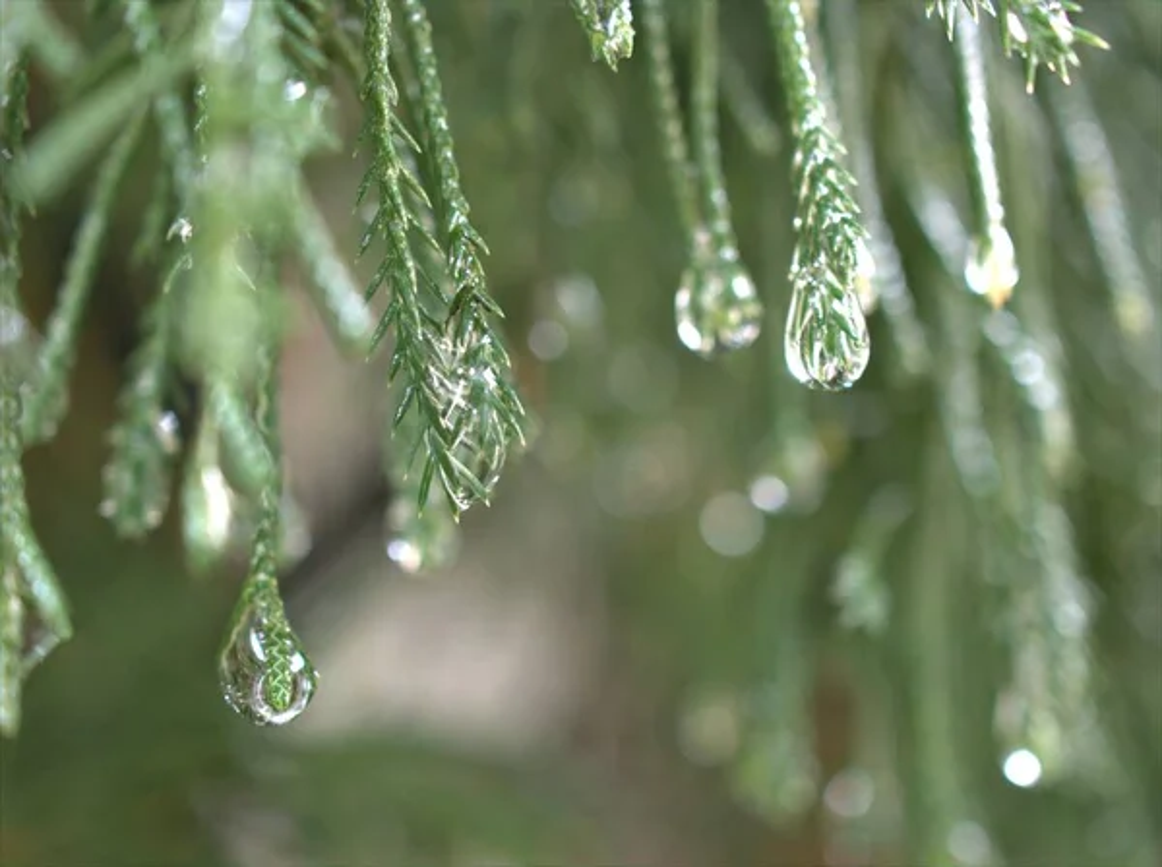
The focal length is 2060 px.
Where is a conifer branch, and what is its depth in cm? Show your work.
Location: (258, 610)
Edges: (266, 722), (270, 335)
Span in pixels = √((270 - 266)² + (722 - 335)²) = 387 px
Real span ≈ 2.1 cm
Distance from the camera = focal length × real span / span in pixels = 2060 × 2.1 / 387 = 11.2 cm
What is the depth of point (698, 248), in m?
0.13
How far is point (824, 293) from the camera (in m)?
0.11
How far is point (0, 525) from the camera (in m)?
0.11
